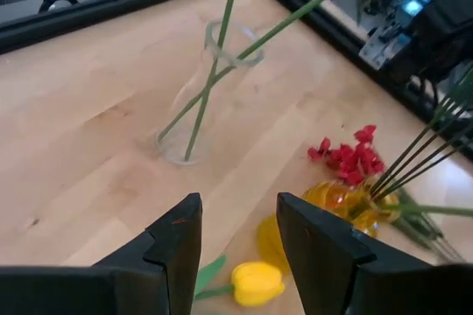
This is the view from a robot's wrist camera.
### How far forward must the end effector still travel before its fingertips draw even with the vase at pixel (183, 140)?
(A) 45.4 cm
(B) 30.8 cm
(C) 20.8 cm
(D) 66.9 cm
(C) 20.8 cm

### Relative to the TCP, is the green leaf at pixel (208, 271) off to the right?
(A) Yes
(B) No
(B) No

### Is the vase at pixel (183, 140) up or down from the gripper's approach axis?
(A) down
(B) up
(A) down

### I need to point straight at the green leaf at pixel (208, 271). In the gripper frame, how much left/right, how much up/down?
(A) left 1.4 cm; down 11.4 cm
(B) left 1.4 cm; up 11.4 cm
(A) left 1.4 cm; down 11.4 cm

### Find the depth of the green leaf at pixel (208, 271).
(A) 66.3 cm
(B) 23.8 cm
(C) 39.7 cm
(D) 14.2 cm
(B) 23.8 cm

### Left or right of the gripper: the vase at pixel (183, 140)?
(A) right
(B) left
(B) left

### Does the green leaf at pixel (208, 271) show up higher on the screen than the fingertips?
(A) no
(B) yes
(A) no

